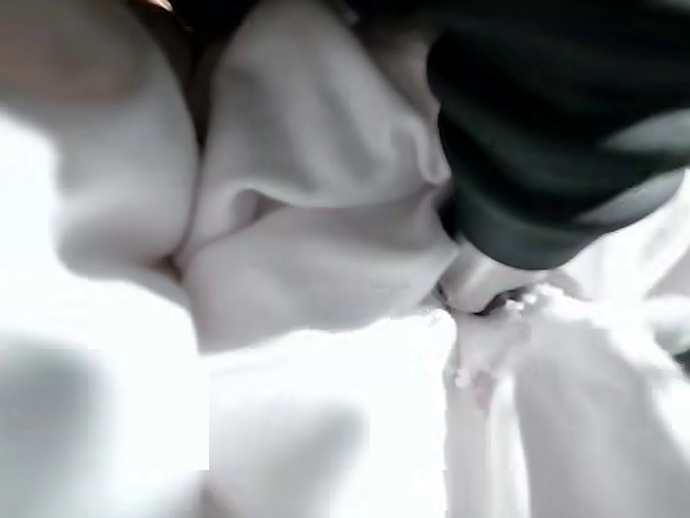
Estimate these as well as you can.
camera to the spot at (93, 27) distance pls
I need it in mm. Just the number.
69
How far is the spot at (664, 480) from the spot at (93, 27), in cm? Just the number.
12.3
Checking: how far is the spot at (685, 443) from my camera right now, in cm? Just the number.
6.5
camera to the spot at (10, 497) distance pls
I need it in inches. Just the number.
1.9
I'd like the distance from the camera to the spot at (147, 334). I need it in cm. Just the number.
7.1
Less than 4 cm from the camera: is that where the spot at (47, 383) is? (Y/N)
N.
